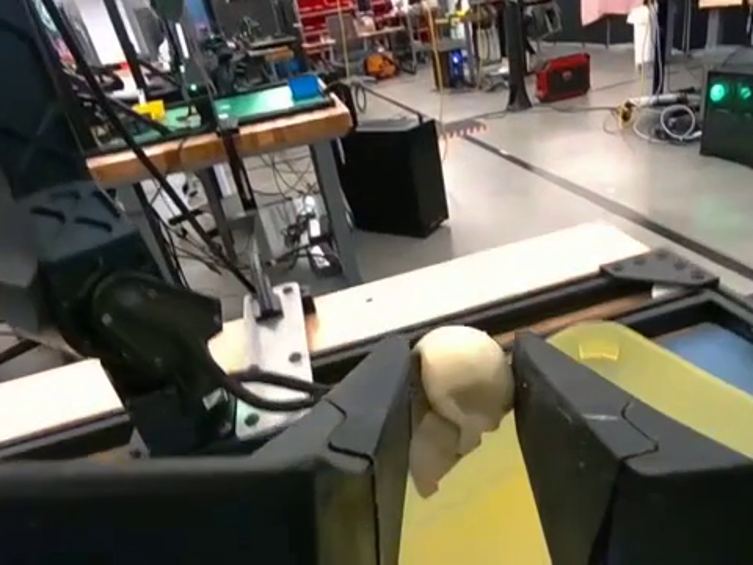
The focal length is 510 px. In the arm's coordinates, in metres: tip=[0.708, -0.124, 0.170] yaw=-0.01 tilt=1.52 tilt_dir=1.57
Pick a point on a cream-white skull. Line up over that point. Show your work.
Cream-white skull: at (454, 394)
Spot straight below the gripper: (460, 367)
Offset right in the picture ≈ -0.002 m
Offset up in the picture ≈ -0.013 m
Picture right, in the arm's axes = (cos(yaw), sin(yaw)) = (cos(-0.01), sin(-0.01)) = (1.000, -0.010)
Picture up, in the arm's axes = (-sin(yaw), cos(yaw)) = (0.010, 1.000)
Move = offset right × picture right + offset up × picture up = -0.002 × (1.000, -0.010) + (-0.013) × (0.010, 1.000) = (-0.002, -0.013) m
New position = tip + move = (0.708, -0.124) + (-0.002, -0.013) = (0.706, -0.137) m
Length of the move = √((-0.002)² + (-0.013)²) = 0.013 m
Lined up already (within 0.02 m)? 0.013 < 0.02, so yes
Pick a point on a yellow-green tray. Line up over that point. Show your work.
Yellow-green tray: at (697, 399)
Spot straight below the gripper: (460, 367)
Offset right in the picture ≈ 0.103 m
Offset up in the picture ≈ 0.094 m (measured parallel to the ground, though from here the point appears below the landing spot)
Picture right, in the arm's axes = (cos(yaw), sin(yaw)) = (cos(-0.01), sin(-0.01)) = (1.000, -0.010)
Picture up, in the arm's axes = (-sin(yaw), cos(yaw)) = (0.010, 1.000)
Move = offset right × picture right + offset up × picture up = 0.103 × (1.000, -0.010) + 0.094 × (0.010, 1.000) = (0.104, 0.093) m
New position = tip + move = (0.708, -0.124) + (0.104, 0.093) = (0.812, -0.031) m
Length of the move = √(0.104² + 0.093²) = 0.140 m
Lined up already (within 0.02 m)? 0.140 ≥ 0.02, so no
